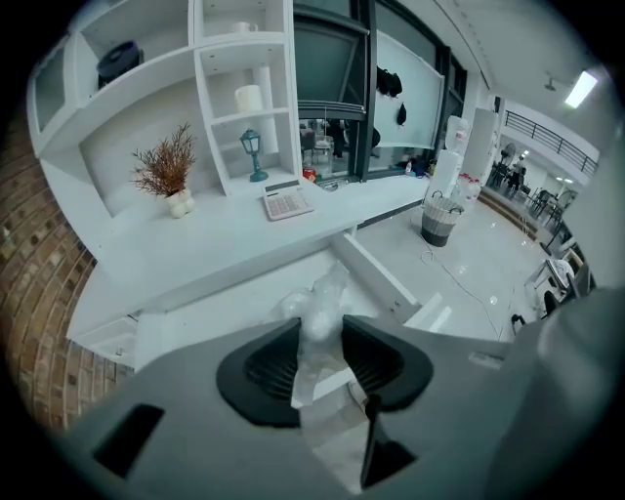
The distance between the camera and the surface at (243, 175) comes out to 600 mm.
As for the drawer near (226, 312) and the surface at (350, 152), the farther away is the surface at (350, 152).
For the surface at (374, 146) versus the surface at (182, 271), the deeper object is the surface at (374, 146).
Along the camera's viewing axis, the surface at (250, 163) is 613 mm out.
